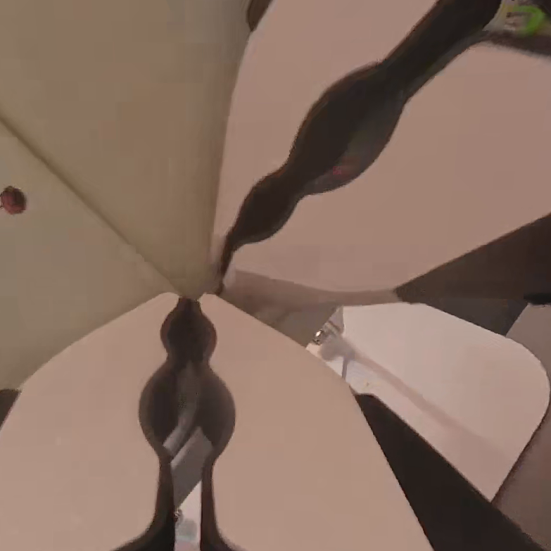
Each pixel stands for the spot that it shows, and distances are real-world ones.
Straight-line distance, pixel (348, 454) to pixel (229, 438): 18mm.
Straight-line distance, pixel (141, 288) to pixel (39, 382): 43mm.
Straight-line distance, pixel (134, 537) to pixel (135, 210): 81mm.
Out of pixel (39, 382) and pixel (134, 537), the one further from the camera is pixel (39, 382).
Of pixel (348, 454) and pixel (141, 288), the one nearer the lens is pixel (348, 454).
